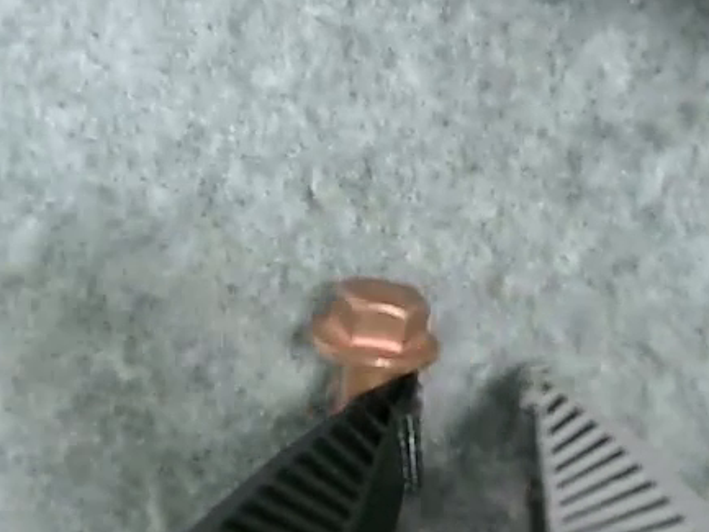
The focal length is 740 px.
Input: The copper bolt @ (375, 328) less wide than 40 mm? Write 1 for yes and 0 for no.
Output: 1
